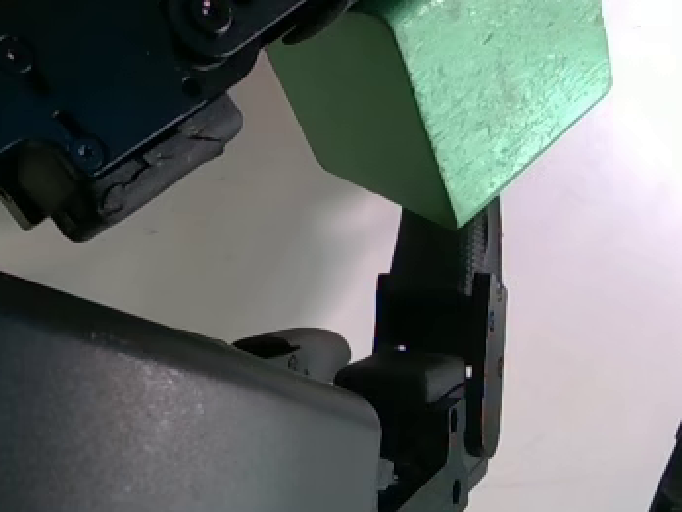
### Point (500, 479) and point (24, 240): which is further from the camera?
Point (500, 479) sits farther back.

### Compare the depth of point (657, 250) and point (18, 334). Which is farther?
Point (657, 250) is farther.

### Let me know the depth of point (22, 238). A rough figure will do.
27 cm.

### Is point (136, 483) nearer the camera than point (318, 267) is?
Yes.

